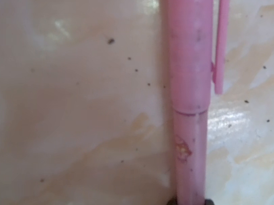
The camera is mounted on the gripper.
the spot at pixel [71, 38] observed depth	7.0cm
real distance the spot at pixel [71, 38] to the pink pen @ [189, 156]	5.2cm
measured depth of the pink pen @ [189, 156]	8.0cm
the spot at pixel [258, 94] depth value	8.3cm
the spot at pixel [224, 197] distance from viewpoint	10.1cm
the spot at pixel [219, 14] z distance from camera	6.9cm
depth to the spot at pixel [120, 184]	9.1cm
